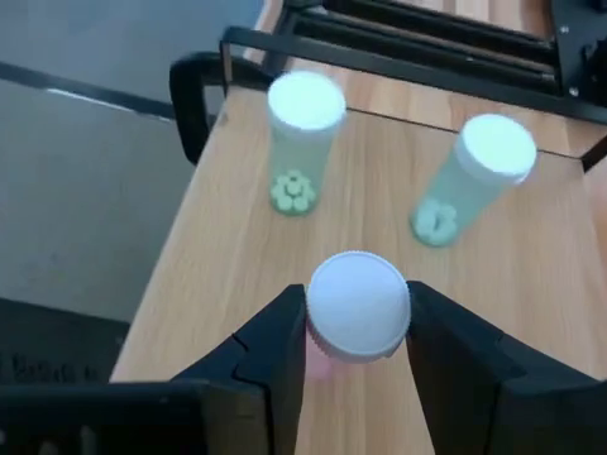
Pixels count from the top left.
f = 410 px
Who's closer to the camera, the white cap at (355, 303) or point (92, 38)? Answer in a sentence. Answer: Of the white cap at (355, 303) and point (92, 38), the one in front from the camera's view is the white cap at (355, 303).
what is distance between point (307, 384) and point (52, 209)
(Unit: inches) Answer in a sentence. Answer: Point (52, 209) lies at a distance from point (307, 384) of about 47 in.
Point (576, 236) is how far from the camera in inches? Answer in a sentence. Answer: The camera sees point (576, 236) at a depth of 8 in.
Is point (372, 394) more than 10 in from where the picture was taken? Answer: No
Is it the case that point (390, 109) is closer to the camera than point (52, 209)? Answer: Yes
